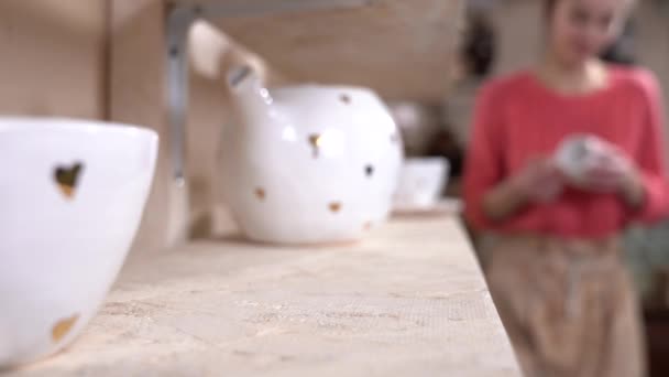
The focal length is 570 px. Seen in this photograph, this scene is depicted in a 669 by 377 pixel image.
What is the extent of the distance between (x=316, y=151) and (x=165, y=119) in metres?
0.20

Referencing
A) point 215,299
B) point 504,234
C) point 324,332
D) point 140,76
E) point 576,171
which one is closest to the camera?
point 324,332

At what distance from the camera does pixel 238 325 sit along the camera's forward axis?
1.05 ft

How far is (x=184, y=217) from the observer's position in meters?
0.74

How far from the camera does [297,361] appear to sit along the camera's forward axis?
264 millimetres

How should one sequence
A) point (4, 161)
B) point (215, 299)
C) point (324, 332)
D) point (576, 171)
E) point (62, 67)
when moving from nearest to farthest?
1. point (4, 161)
2. point (324, 332)
3. point (215, 299)
4. point (62, 67)
5. point (576, 171)

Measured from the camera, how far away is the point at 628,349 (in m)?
1.27

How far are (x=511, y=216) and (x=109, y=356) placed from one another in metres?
1.21

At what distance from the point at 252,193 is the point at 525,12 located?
2794 millimetres

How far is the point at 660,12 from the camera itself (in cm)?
284

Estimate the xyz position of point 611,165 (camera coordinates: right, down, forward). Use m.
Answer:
(0.56, -0.05, 1.16)

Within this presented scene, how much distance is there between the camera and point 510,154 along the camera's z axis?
1434mm

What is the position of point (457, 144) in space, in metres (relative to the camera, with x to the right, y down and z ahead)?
(0.64, -0.23, 2.99)

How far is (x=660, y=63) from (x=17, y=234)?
3245mm

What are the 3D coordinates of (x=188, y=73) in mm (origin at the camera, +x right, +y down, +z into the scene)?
(-194, -153, 764)

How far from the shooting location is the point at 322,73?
3.58ft

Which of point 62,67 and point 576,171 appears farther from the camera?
point 576,171

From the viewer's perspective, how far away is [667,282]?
2521 millimetres

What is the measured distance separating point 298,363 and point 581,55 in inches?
51.6

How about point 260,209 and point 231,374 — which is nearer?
point 231,374

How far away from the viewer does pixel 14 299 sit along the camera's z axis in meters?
0.23

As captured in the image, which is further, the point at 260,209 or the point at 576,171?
the point at 576,171
